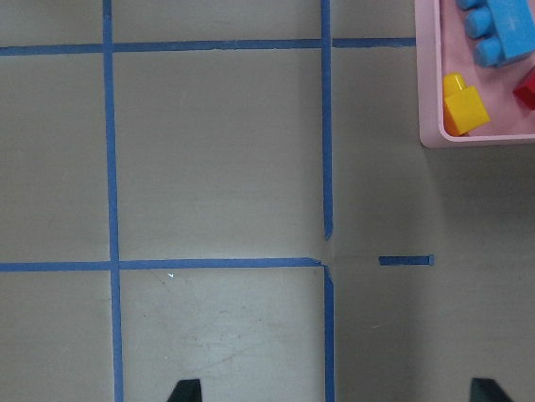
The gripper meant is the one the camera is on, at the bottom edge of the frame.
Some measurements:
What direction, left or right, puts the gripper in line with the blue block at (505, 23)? right
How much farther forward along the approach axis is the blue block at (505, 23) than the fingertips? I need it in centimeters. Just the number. 31.0
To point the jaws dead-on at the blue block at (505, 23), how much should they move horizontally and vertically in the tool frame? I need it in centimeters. 18.7 right / 23.2 up
